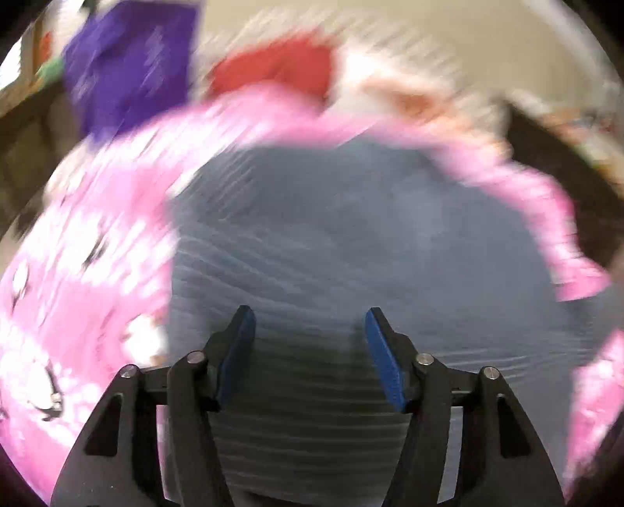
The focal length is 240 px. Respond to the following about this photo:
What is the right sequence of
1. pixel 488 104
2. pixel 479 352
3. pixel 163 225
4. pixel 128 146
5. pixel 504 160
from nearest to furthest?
1. pixel 479 352
2. pixel 163 225
3. pixel 128 146
4. pixel 504 160
5. pixel 488 104

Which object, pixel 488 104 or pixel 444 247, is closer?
pixel 444 247

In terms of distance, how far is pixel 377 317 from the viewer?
0.111m

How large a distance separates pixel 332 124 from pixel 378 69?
497 mm

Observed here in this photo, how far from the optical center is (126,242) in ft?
0.531

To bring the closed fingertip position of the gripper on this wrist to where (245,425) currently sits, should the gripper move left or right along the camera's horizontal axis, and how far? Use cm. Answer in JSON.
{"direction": "left", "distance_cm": 3.4}

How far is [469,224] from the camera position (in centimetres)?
21.6

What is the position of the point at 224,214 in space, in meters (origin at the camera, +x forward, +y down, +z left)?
(0.165, -0.029, 0.061)

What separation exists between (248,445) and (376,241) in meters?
0.172

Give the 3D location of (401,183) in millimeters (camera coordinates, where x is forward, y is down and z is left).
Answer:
(219, -70, -92)

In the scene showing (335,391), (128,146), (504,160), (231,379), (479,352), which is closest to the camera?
(231,379)

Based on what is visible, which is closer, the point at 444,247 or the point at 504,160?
the point at 444,247

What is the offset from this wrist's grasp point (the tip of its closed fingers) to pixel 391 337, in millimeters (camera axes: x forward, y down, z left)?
(-36, 1, -36)

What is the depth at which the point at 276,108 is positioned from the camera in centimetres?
26.7

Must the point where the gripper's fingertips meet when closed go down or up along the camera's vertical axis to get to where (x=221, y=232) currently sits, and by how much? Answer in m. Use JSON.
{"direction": "up", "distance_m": 0.050}

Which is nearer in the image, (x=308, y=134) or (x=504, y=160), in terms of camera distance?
(x=308, y=134)

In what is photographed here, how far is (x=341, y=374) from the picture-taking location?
0.427 feet

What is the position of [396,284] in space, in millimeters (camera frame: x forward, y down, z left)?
(175, 23, -67)

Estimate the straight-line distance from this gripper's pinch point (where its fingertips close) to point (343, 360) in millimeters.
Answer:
37

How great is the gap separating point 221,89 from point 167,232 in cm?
62.8

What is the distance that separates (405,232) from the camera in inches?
7.67

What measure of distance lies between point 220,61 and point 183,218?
0.752 metres

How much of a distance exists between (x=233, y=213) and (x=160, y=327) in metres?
0.097

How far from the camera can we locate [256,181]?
0.184 meters

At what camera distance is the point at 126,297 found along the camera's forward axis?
13.9cm

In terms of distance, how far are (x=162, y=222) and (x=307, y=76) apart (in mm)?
655

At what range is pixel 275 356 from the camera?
5.14 inches
